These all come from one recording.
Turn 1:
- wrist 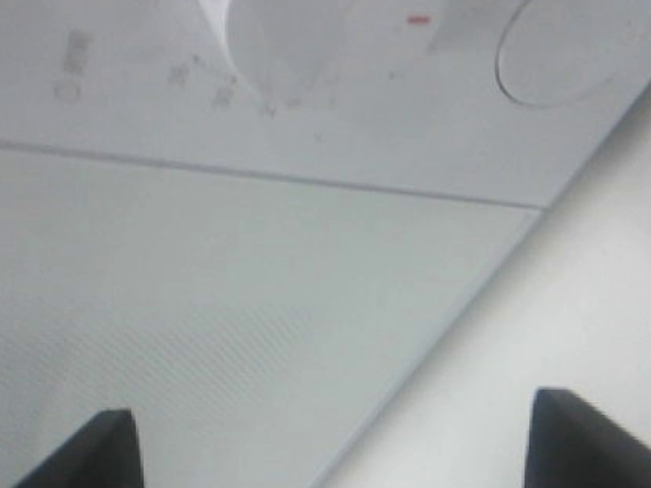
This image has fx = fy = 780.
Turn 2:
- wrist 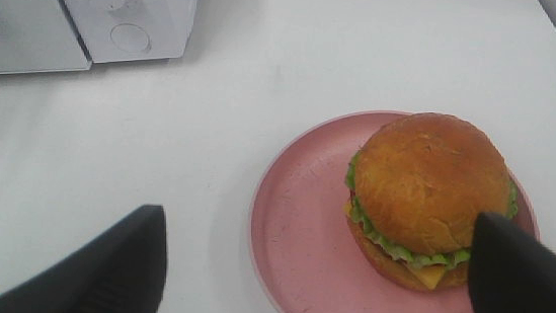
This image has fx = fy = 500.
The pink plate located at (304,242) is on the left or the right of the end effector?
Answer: Confirmed: left.
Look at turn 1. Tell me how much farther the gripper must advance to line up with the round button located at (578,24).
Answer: The round button located at (578,24) is 5.2 centimeters ahead.
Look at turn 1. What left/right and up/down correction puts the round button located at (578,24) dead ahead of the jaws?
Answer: 5.1 centimeters to the right and 6.0 centimeters up, then it's aligned.
